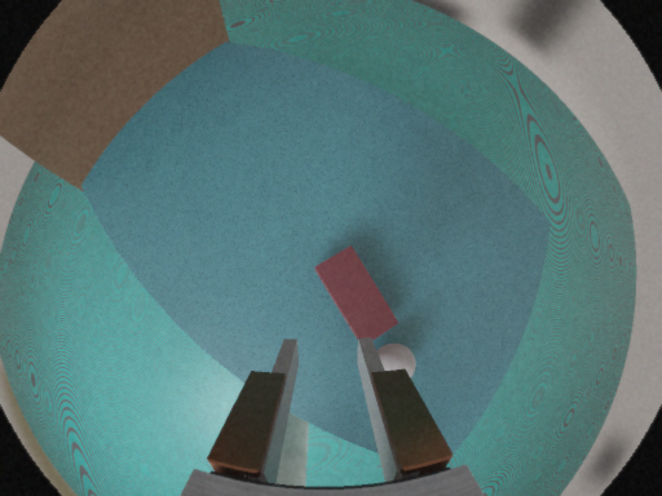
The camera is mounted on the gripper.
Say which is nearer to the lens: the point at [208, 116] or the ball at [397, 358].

ball at [397, 358]

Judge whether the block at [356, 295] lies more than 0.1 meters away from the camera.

yes

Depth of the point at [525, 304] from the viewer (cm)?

31.6

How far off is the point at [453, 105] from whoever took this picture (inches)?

49.9

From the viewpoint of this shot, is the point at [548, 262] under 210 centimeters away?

yes

